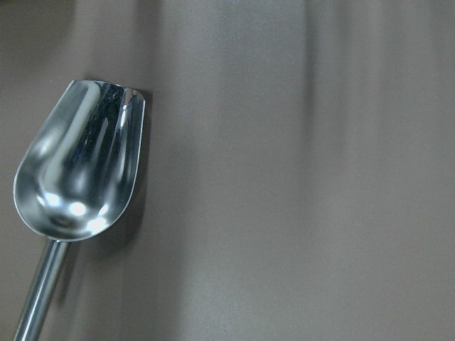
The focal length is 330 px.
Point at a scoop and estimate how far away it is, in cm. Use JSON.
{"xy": [75, 179], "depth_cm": 26.6}
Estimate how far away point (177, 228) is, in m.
0.307
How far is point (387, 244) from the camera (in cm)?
30.7
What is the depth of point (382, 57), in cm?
31.1
